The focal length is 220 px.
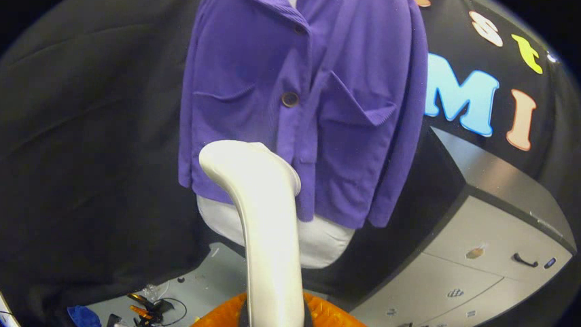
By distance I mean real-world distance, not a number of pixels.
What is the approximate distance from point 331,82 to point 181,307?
4.124 feet

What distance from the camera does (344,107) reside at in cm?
25.9

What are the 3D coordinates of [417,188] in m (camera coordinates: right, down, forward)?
(0.244, 0.045, 0.377)

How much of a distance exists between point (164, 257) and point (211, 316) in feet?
3.749

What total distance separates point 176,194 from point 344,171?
88.7cm

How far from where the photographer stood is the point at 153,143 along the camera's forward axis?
77.1 cm

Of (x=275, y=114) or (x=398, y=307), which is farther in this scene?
(x=398, y=307)

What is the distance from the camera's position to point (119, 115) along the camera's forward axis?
2.005ft

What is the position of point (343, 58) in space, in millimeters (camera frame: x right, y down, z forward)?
(67, -153, 244)

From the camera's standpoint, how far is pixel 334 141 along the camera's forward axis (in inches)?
11.36

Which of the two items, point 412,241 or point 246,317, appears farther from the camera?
point 412,241

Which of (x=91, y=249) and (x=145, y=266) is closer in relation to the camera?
(x=91, y=249)

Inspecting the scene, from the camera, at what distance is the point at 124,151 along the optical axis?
0.671m

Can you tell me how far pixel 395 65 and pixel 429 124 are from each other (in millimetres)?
608

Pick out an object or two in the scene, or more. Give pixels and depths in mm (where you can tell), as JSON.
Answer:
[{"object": "blue cloth", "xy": [86, 321]}, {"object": "white undershirt", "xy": [319, 245], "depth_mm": 354}, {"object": "purple buttoned shirt", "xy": [308, 82], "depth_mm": 265}, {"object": "white garment steamer", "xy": [269, 266], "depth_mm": 104}, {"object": "grey cabinet", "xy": [486, 245]}]

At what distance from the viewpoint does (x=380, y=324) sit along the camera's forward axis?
0.474 m

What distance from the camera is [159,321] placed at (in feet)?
2.206

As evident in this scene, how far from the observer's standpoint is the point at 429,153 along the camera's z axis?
38.3cm
